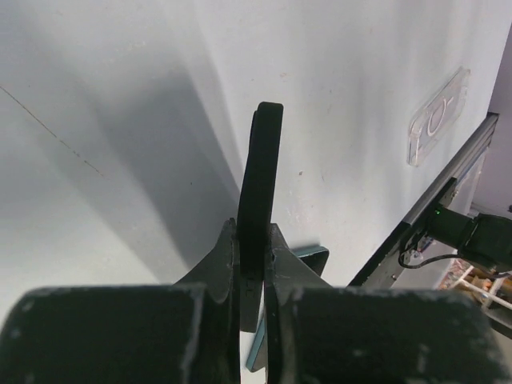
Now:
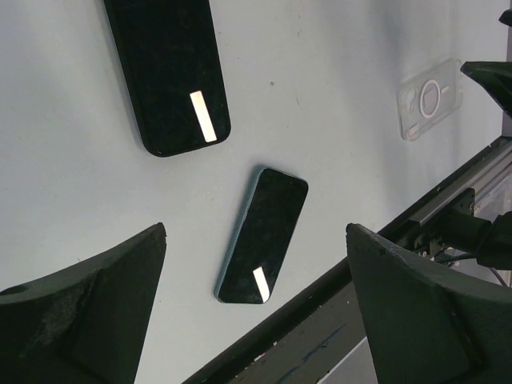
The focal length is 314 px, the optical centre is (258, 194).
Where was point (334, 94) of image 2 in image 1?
[355, 155]
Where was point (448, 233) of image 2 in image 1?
[433, 229]
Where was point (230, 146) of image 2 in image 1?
hidden
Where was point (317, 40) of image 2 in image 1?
[346, 108]
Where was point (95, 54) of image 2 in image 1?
[117, 237]
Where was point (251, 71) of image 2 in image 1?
[281, 171]
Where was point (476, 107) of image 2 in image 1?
[471, 104]
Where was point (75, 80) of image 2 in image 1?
[99, 274]
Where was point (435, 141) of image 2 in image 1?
[433, 151]
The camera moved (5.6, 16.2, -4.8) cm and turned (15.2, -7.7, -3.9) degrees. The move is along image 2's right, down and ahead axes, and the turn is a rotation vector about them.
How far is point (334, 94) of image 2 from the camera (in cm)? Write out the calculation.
Match in image 1: (355, 155)
Lens distortion: small
Corrected for the turn = (355, 155) rotated by (-15.2, 7.7, 3.9) degrees = (404, 248)
Disparity in y = 248 - 94 = 154 px
Pixels from centre = 248 - 194 = 54 px
Depth = (focal length * move down - pixels from centre * move ahead) / disparity = (314 * 16.2 - 54 * (-4.8)) / 154 = (5086.8 - (-259.2)) / 154 = 5346 / 154 = 34.7 cm
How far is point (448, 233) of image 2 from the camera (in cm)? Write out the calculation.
Match in image 1: (433, 229)
Lens distortion: small
Corrected for the turn = (433, 229) rotated by (-15.2, 7.7, 3.9) degrees = (504, 342)
Disparity in y = 342 - 233 = 109 px
Pixels from centre = 342 - 194 = 148 px
Depth = (focal length * move down - pixels from centre * move ahead) / disparity = (314 * 16.2 - 148 * (-4.8)) / 109 = (5086.8 - (-710.4)) / 109 = 5797.2 / 109 = 53.2 cm
